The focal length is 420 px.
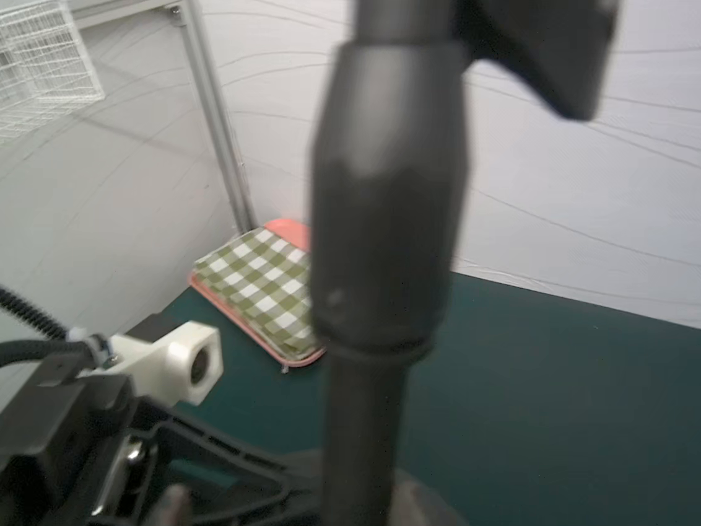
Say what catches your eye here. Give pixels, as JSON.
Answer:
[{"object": "rod", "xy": [360, 457]}]

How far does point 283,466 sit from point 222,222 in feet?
2.229

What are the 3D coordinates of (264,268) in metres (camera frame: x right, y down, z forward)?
(-0.145, 0.009, 0.677)

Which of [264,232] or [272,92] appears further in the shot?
[264,232]

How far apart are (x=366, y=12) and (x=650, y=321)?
0.612 m

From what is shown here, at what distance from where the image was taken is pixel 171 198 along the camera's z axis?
66.8 cm

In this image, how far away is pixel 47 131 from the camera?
0.485 m

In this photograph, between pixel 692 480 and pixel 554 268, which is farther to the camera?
pixel 554 268

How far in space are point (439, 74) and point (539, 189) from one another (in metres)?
0.529

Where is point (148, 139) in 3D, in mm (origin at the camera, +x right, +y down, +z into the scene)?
(-317, -180, 611)

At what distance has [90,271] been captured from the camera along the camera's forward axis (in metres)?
0.567

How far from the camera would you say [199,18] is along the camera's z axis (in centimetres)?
62.1

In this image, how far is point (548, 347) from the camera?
1.746 ft

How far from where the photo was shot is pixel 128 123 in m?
0.579

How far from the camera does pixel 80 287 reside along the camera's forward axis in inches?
21.91

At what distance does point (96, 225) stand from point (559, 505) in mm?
630

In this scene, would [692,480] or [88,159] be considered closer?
[692,480]

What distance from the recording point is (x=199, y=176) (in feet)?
2.338
